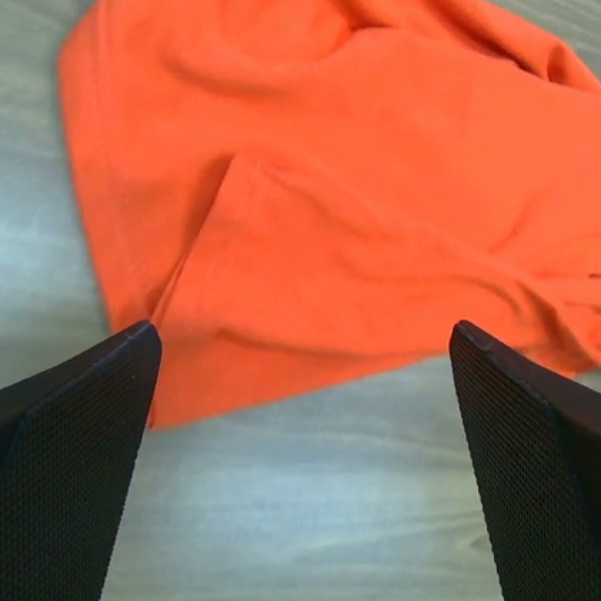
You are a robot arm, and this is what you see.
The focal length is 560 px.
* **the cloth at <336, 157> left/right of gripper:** right
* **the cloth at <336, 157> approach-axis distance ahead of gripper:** 4.6 in
